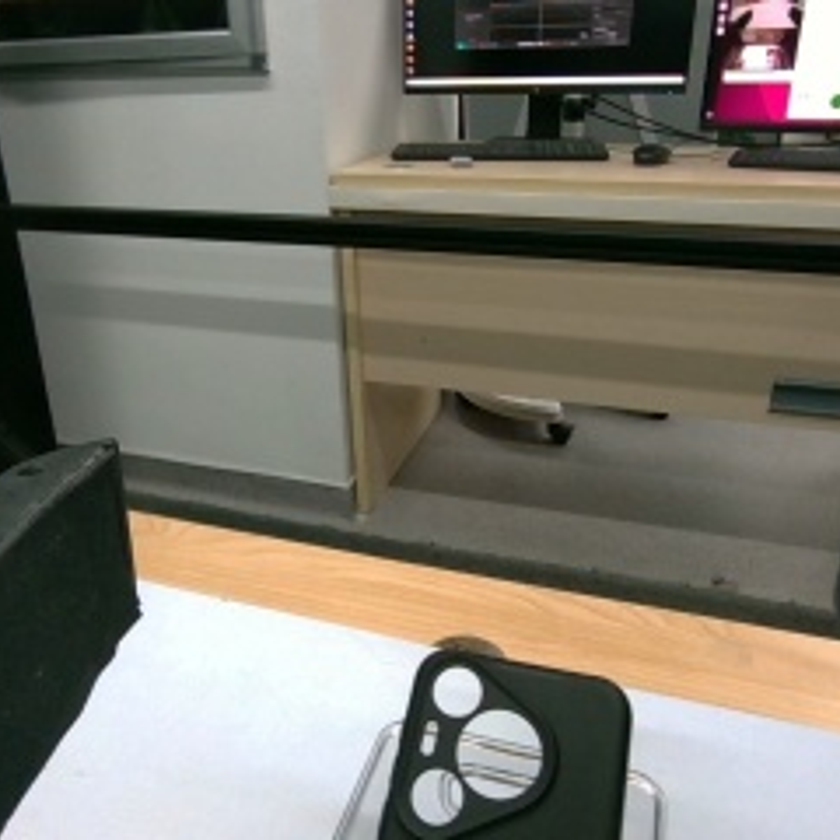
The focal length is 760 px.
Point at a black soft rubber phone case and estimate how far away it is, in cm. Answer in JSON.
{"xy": [512, 757], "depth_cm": 25.6}
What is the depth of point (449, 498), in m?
1.795
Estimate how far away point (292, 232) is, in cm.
113.7
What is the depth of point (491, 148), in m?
1.553
